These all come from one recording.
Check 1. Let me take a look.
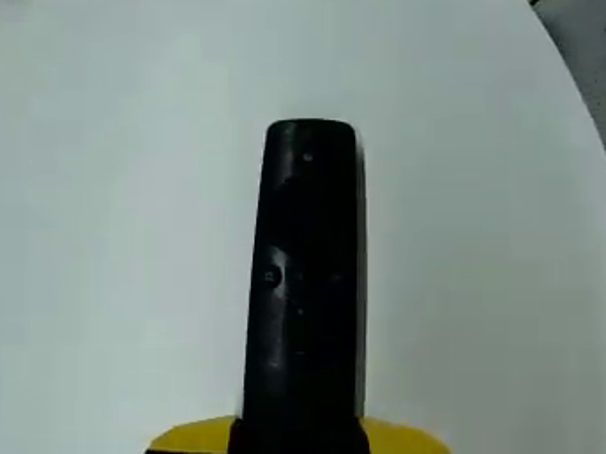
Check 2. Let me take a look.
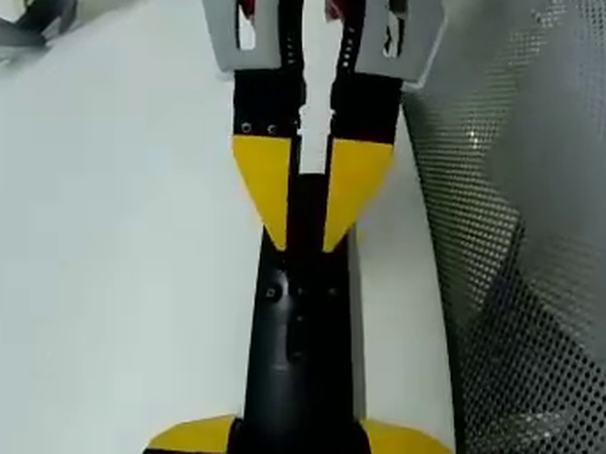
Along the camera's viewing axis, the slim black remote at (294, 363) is 13.4 cm out.
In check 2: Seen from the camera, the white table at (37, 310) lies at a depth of 15.4 cm.
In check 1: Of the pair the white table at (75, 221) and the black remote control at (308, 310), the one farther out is the white table.
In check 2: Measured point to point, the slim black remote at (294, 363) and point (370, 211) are 9.3 cm apart.
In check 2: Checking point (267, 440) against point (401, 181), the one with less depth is point (267, 440).
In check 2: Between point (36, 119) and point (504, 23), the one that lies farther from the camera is point (36, 119).
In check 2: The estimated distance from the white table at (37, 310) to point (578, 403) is 25.0 cm.
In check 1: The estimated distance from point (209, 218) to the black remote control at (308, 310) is 6.3 cm.
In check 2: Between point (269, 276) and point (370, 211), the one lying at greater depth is point (370, 211).
